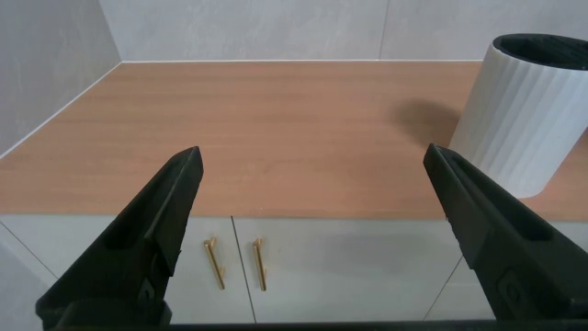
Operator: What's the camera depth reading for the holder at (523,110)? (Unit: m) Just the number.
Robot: 0.368
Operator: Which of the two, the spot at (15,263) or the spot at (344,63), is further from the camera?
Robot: spot at (344,63)
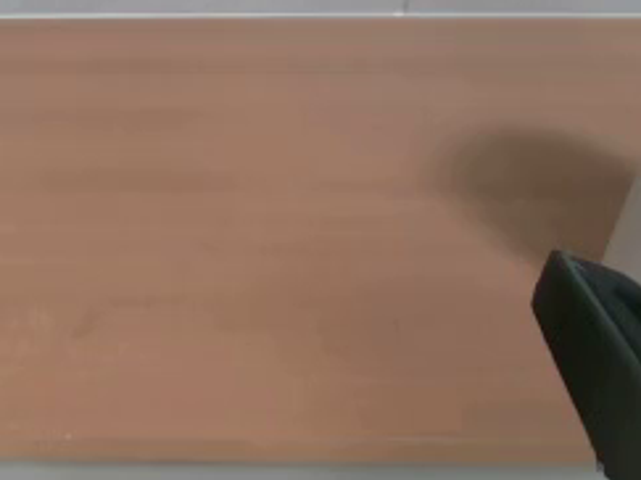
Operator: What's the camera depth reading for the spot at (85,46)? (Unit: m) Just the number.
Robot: 0.825
